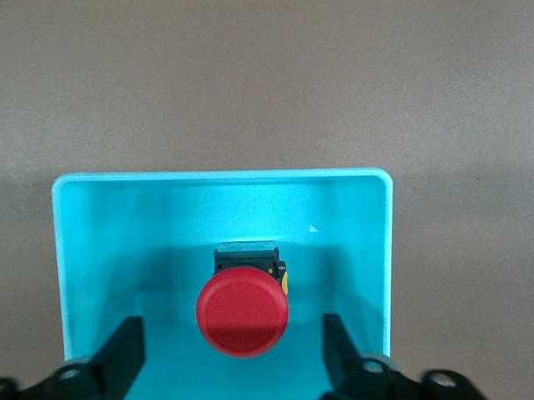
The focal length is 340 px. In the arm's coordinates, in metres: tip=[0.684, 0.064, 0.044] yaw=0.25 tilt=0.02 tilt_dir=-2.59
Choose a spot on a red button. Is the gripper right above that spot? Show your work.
Red button: pixel (241, 305)
Going straight down, the gripper lands at: (234, 326)
Offset right in the picture ≈ 0.004 m
Offset up in the picture ≈ 0.016 m
Picture right, in the arm's axes = (cos(yaw), sin(yaw)) = (cos(0.25), sin(0.25)) = (0.969, 0.247)
Picture up, in the arm's axes = (-sin(yaw), cos(yaw)) = (-0.247, 0.969)
Move = offset right × picture right + offset up × picture up = 0.004 × (0.969, 0.247) + 0.016 × (-0.247, 0.969) = (0.000, 0.016) m
New position = tip + move = (0.684, 0.064) + (0.000, 0.016) = (0.684, 0.080) m
Length of the move = √(0.000² + 0.016²) = 0.016 m
Lined up (within 0.02 m)? 0.016 < 0.02, so yes
